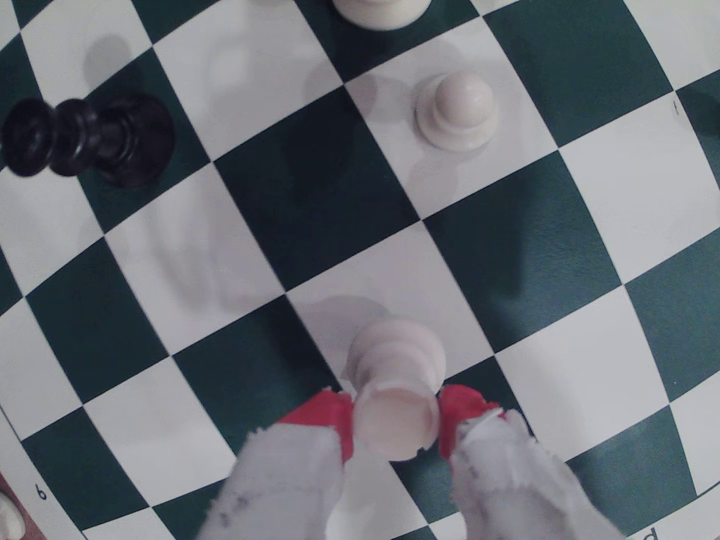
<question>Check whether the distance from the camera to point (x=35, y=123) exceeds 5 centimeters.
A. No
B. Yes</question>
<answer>B</answer>
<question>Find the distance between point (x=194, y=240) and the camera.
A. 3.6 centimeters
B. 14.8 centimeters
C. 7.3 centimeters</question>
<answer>B</answer>
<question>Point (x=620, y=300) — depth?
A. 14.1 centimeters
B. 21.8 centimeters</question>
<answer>A</answer>
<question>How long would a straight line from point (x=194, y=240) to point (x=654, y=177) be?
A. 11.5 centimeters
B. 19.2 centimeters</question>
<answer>A</answer>
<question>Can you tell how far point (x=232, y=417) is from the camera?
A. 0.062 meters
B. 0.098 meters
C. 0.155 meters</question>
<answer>C</answer>
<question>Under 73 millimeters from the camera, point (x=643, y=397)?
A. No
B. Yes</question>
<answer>A</answer>
